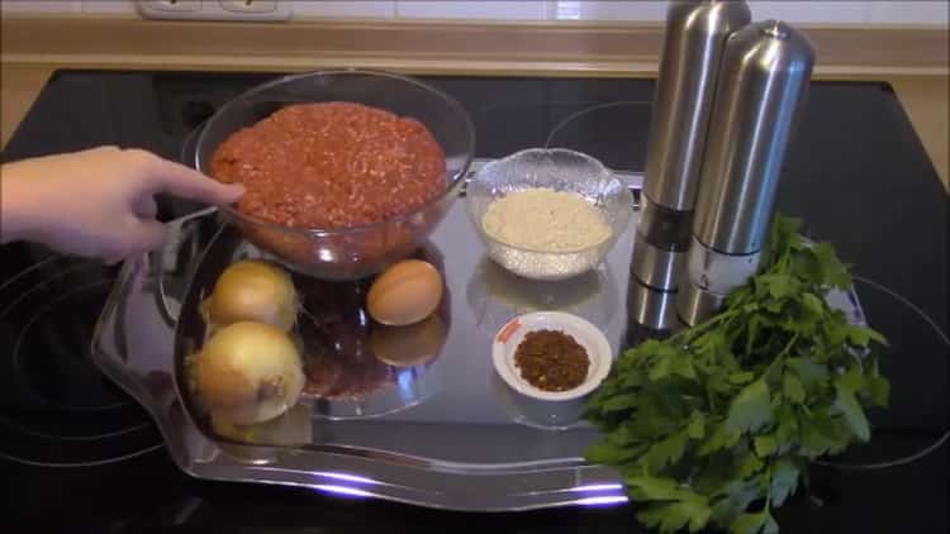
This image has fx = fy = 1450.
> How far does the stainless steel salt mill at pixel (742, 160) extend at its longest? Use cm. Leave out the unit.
18.8
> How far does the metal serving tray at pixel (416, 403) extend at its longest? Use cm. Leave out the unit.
49.5
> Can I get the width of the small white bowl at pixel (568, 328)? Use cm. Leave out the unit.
8.0
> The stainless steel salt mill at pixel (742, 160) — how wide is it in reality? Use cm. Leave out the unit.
4.8
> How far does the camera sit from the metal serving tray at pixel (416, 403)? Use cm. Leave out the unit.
94.2
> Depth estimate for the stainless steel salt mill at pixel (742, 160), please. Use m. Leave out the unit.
0.884
